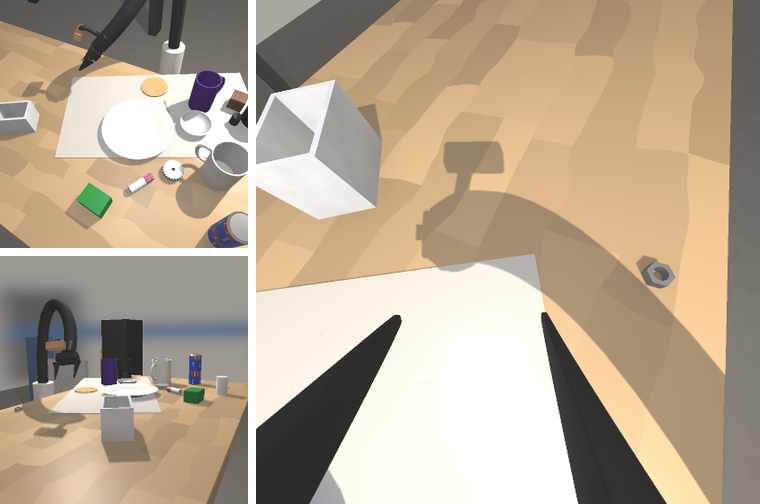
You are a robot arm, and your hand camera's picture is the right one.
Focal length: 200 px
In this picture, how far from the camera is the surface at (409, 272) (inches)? ~7.7 in
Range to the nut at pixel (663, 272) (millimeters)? ~171 mm
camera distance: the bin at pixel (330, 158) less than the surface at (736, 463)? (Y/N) Y
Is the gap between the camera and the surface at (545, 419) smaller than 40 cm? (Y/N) Y
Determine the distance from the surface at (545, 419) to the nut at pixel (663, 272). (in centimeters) ~15.2 cm
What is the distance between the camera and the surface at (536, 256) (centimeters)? ~19.2 cm
